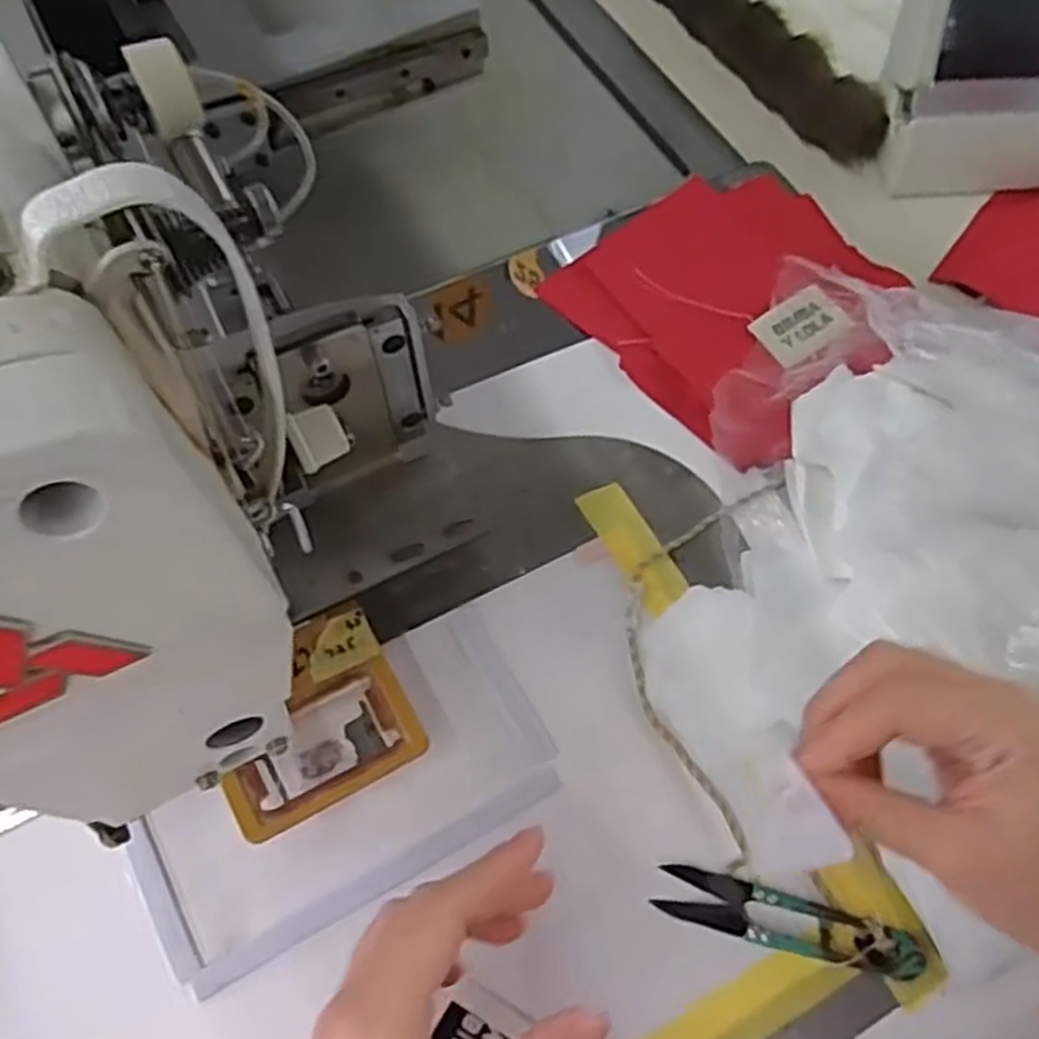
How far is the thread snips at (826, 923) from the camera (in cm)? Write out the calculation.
Edges: (665, 873), (925, 956)
Real size ~ 11.0 cm
Apparent size = sqrt((925 - 665)**2 + (956 - 873)**2) = 273 px
Focal length ~ 890 px
Depth = focal length * real size / apparent size = 890 * 11.0 / 273 = 35.9 cm
